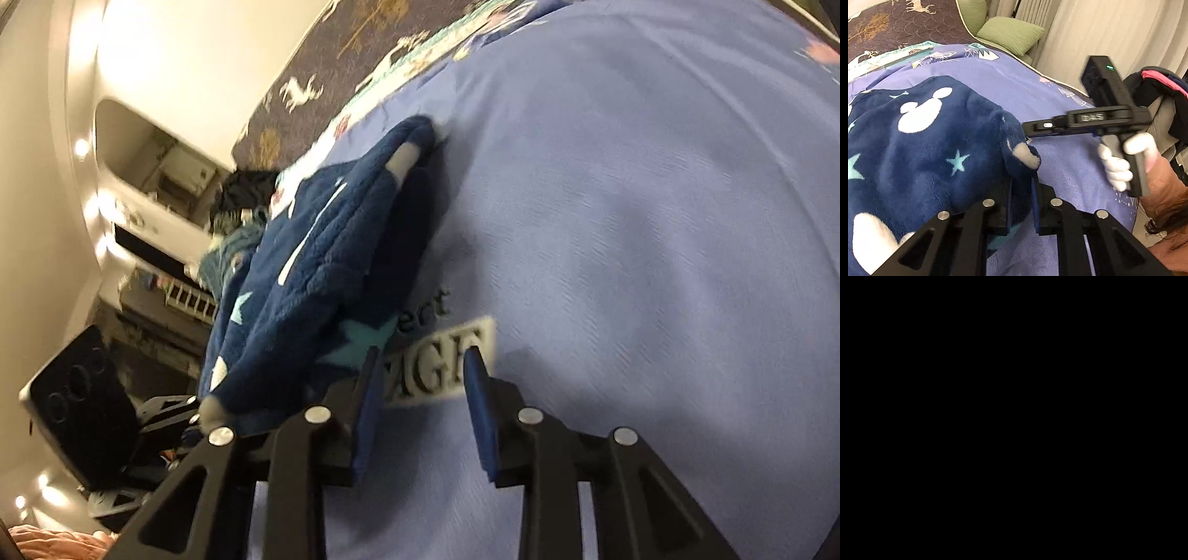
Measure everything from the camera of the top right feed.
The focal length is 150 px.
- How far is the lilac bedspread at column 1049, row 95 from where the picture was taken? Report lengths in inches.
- 16.9 in.
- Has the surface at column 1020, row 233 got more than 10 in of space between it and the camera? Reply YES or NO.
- NO.
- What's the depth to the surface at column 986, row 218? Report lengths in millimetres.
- 70 mm.
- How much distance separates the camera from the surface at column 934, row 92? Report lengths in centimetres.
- 19.4 cm.
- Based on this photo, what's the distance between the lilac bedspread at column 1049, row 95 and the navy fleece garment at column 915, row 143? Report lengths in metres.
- 0.387 m.
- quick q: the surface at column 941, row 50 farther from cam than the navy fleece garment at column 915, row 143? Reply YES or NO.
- YES.
